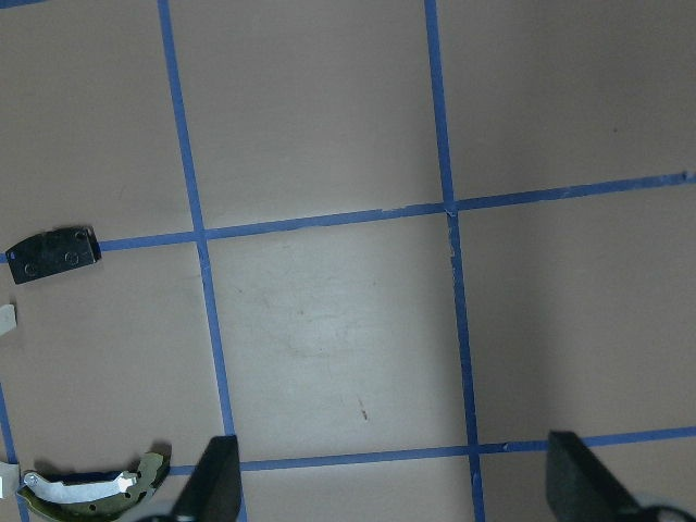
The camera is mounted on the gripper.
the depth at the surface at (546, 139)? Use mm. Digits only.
454
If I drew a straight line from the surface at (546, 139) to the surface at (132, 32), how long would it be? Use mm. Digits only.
393
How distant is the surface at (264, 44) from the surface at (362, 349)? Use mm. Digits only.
300
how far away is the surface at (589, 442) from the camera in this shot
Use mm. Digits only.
487
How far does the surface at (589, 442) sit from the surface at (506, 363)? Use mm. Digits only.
113
